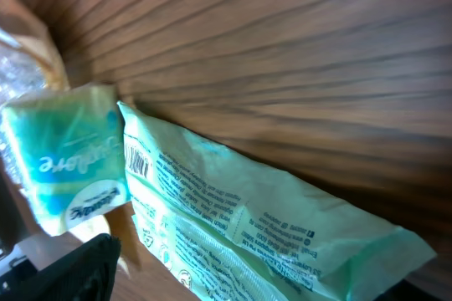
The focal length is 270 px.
1. How far is the teal packet @ (62, 125) from me, looking through this camera?
From the viewpoint of this photo, the teal packet @ (62, 125) is 5.0 inches away.
2. what length is the teal packet @ (62, 125)
Based on the photo, the length of the teal packet @ (62, 125) is estimated at 2.7 inches.
